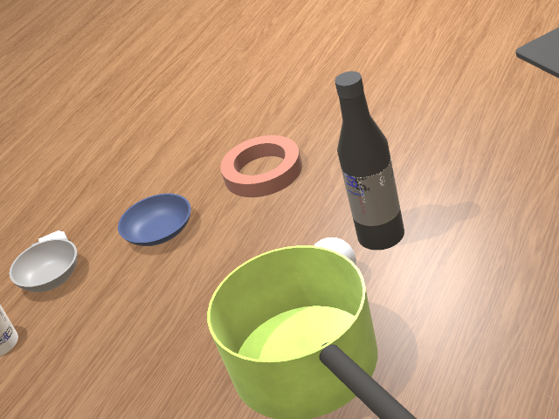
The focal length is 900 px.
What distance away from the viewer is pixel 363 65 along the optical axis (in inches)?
57.80

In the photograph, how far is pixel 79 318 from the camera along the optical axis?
1144 millimetres

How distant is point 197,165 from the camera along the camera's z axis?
1.353 meters

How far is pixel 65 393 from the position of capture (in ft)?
3.434

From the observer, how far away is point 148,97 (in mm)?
1552

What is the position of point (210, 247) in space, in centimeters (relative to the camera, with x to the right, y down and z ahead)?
(-9.1, 5.0, 119.3)

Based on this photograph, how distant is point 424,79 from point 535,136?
23.7 cm

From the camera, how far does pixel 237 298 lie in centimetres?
101.2

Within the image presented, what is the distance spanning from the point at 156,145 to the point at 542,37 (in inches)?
24.57

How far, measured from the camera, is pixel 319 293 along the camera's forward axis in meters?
1.042

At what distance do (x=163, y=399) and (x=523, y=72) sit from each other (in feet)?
2.406

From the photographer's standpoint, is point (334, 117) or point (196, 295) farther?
point (334, 117)

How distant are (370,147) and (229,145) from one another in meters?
0.396

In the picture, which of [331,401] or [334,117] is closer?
[331,401]

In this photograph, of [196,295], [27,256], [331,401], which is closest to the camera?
[331,401]

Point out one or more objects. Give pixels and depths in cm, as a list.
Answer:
- bowl (155, 219): 126.4 cm
- bottle (367, 169): 103.6 cm

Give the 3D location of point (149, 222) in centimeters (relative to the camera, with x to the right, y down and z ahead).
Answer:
(-18.1, 1.8, 126.2)

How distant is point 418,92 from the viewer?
1368 mm
